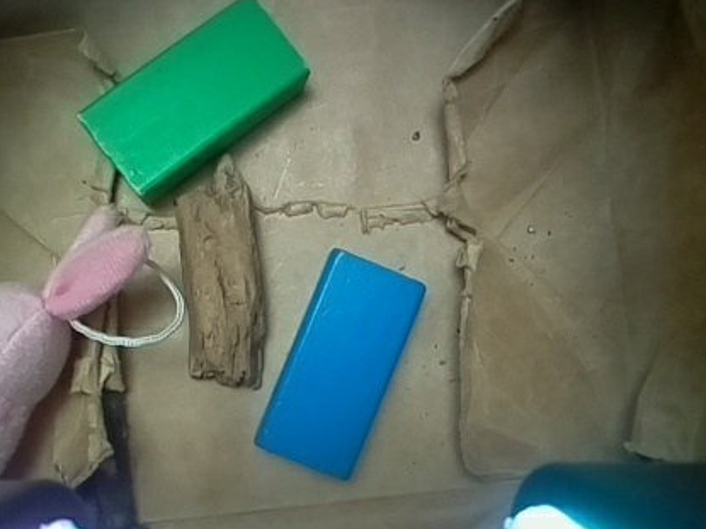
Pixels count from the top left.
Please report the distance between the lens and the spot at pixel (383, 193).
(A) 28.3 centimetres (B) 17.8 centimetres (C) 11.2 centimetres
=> B
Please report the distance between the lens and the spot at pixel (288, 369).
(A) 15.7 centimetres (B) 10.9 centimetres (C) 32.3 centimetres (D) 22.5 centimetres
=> A
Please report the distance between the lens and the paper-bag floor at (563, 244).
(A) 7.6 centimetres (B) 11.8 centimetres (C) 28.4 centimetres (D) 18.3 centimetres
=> D
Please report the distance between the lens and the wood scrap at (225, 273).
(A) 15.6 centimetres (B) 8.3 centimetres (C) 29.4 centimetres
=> A
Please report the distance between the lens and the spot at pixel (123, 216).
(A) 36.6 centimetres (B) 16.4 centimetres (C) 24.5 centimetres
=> B
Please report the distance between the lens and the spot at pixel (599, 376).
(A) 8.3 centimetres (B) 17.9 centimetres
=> B
